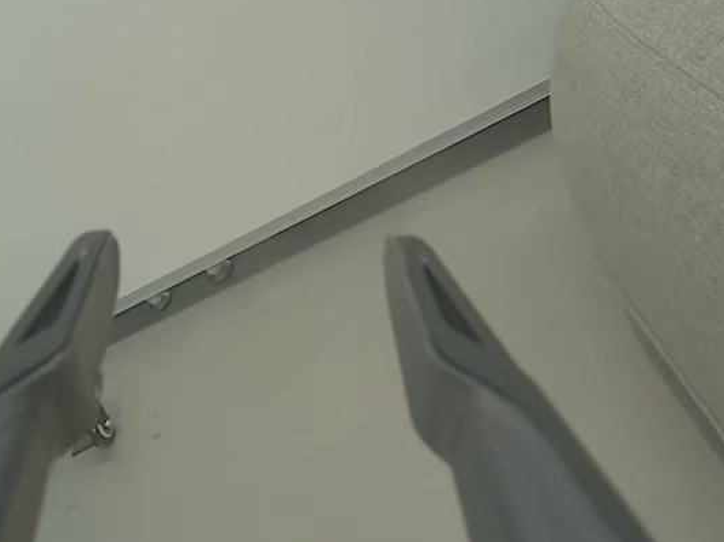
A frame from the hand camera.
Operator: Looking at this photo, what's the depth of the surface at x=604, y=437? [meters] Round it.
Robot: approximately 0.57 m
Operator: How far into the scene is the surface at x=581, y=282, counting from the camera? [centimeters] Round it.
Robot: approximately 67 cm
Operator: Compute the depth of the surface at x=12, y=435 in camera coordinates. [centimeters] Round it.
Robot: approximately 7 cm
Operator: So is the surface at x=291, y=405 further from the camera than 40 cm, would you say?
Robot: yes
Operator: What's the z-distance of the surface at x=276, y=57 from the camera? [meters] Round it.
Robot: approximately 0.66 m
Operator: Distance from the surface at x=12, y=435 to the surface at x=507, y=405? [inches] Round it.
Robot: approximately 2 in
